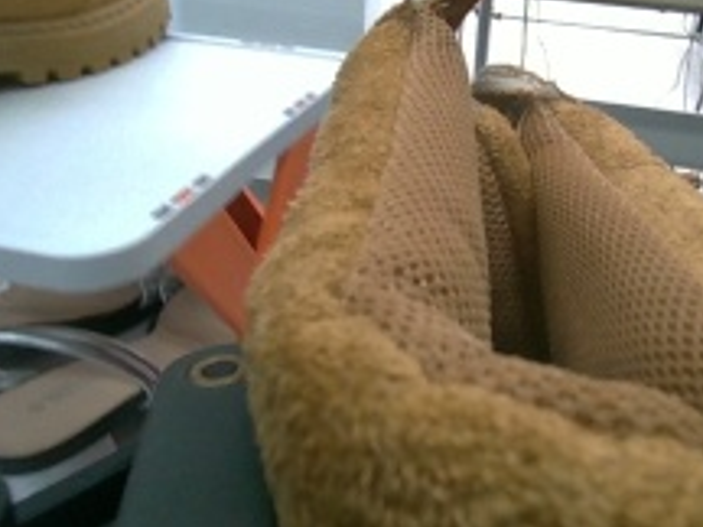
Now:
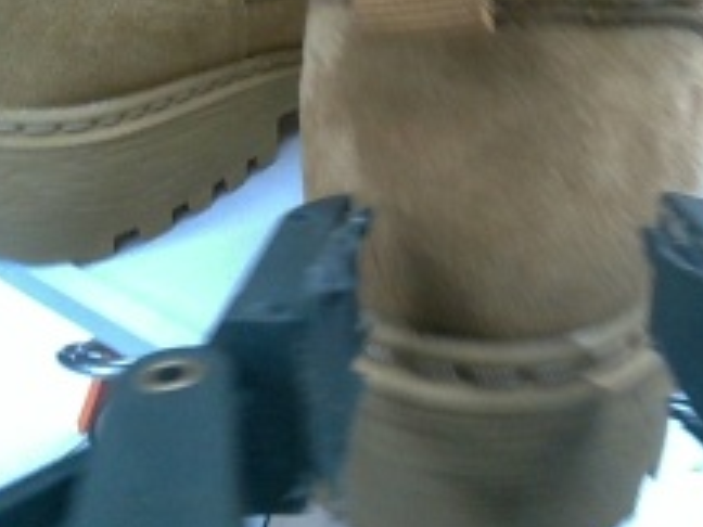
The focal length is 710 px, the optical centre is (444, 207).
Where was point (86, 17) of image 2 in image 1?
out of view
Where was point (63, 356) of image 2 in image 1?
out of view
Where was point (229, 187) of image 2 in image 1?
out of view
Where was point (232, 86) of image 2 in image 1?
out of view
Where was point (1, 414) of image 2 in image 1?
out of view
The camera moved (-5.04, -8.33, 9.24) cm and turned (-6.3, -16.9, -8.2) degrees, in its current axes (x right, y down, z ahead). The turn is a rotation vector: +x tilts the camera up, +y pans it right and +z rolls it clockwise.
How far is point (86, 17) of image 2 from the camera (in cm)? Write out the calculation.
Same point in image 1: out of view, so can't triangulate
Estimated depth ≈ 18.2 cm
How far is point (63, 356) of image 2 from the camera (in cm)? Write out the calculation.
Same point in image 1: out of view, so can't triangulate
Estimated depth ≈ 28.3 cm
